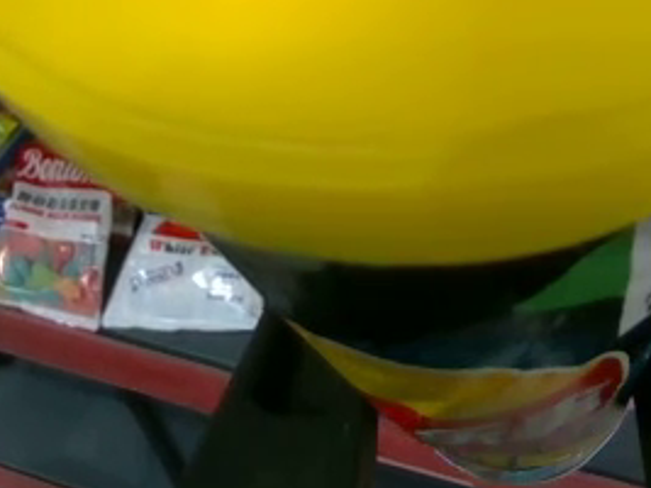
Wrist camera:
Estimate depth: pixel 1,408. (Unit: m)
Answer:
about 1.114 meters
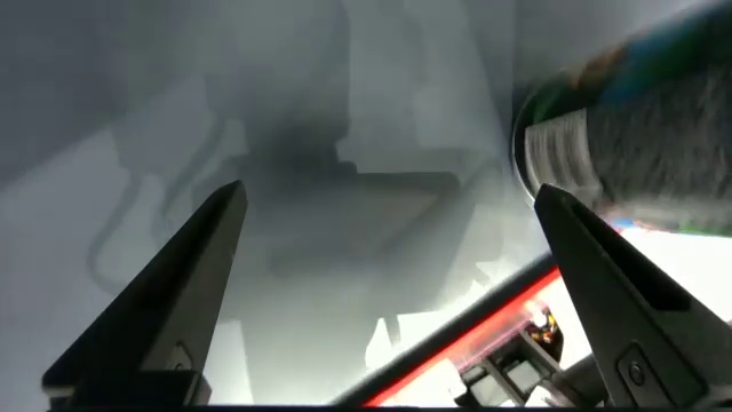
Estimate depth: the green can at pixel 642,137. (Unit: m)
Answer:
about 0.094 meters
